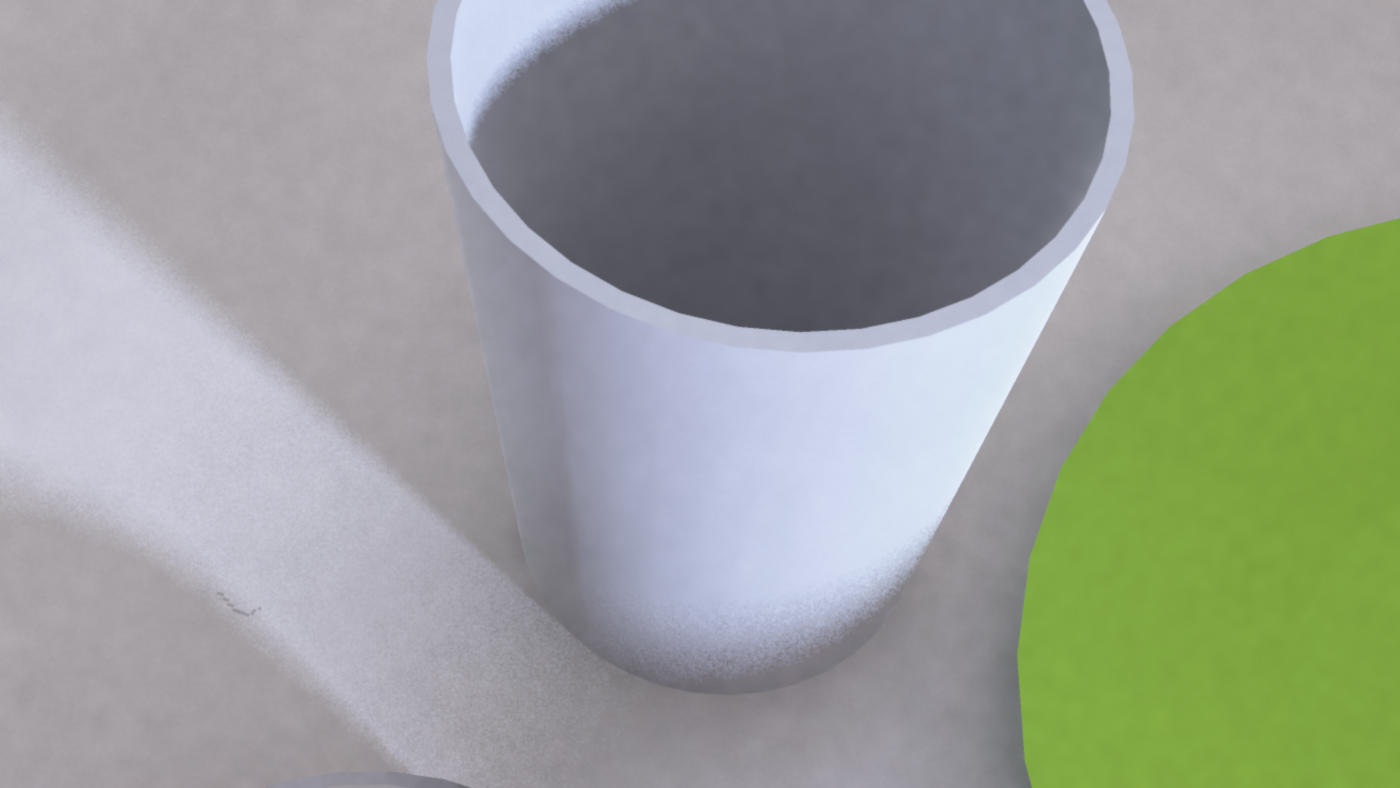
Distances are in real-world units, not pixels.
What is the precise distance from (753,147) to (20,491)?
128 mm

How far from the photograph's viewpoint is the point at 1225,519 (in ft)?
1.446

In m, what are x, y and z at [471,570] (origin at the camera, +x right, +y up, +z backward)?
(-0.036, -0.028, -0.438)

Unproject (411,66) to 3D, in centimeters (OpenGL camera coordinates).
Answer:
(-5.1, 5.8, -49.7)

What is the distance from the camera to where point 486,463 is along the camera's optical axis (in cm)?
45.0

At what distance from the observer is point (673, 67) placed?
1.346 ft

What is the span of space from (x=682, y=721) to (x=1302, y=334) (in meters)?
0.123

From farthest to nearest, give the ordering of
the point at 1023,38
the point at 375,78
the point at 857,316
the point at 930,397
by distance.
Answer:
the point at 375,78 > the point at 857,316 > the point at 1023,38 > the point at 930,397

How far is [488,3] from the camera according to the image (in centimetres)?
37.0

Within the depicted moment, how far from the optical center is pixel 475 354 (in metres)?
0.462

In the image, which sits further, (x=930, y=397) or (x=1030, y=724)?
(x=1030, y=724)

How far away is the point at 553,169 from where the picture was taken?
40.8cm

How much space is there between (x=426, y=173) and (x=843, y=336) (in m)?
0.166

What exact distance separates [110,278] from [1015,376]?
0.548ft

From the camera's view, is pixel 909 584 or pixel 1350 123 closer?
pixel 909 584

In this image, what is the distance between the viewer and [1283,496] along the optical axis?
44.6 cm

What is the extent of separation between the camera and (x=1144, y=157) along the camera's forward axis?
19.55 inches

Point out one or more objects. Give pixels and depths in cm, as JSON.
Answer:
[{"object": "cup", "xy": [769, 216], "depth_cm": 43.5}]
